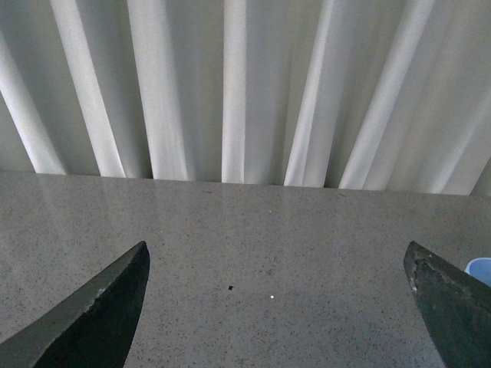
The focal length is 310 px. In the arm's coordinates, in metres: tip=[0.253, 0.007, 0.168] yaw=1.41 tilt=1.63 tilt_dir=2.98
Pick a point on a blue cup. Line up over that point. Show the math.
Blue cup: pixel (478, 267)
Spot straight below the gripper: below the picture
Error right in the picture ≈ 0.260 m
Error up in the picture ≈ 0.184 m
Picture right, in the arm's axes = (cos(yaw), sin(yaw)) = (cos(1.41), sin(1.41)) = (0.160, 0.987)
Picture up, in the arm's axes = (-sin(yaw), cos(yaw)) = (-0.987, 0.160)
Move = error right × picture right + error up × picture up = 0.260 × (0.160, 0.987) + 0.184 × (-0.987, 0.160) = (-0.140, 0.286) m
Goal = tip + move = (0.253, 0.007) + (-0.140, 0.286) = (0.113, 0.293) m
Distance to move = √((-0.140)² + 0.286²) = 0.318 m
Lined up before the move (within 0.02 m)? 0.318 ≥ 0.02, so no
